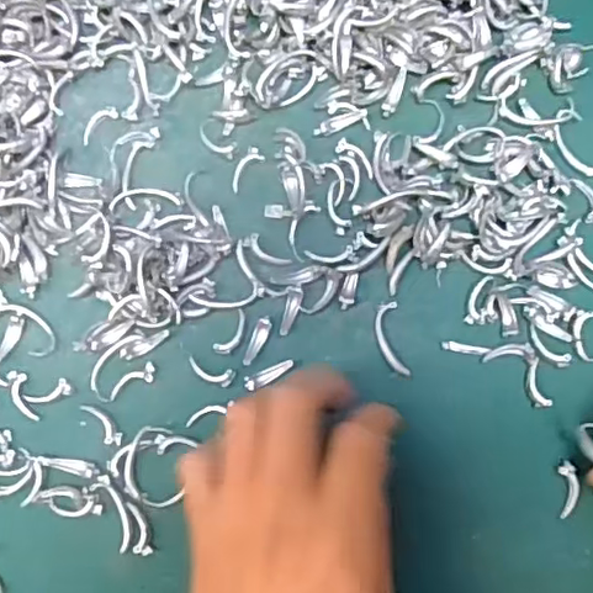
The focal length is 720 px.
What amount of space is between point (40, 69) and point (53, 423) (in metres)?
0.146

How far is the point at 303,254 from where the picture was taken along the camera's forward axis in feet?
0.959

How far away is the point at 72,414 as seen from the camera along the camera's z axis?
28.7 cm

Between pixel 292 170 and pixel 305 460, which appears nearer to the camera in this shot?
pixel 305 460

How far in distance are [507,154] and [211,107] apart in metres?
0.123

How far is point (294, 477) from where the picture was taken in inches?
8.99

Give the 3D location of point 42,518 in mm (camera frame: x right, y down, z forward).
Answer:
(-98, 86, 278)

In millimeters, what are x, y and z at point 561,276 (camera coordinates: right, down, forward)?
(104, -8, 283)

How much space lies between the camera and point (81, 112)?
12.09 inches

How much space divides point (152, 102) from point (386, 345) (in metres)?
0.141

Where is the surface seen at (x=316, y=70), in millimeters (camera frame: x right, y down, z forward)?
(8, -93, 302)

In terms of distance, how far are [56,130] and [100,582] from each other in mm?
182

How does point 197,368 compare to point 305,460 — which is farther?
point 197,368

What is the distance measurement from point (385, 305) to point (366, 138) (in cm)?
6.9

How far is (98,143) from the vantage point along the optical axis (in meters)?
0.303

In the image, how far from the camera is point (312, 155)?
296 millimetres

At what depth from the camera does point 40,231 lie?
29.5 centimetres

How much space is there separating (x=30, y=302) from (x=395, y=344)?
148 millimetres

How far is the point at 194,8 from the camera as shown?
0.304m

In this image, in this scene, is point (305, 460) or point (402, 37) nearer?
point (305, 460)

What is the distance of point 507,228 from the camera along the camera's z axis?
0.937 ft
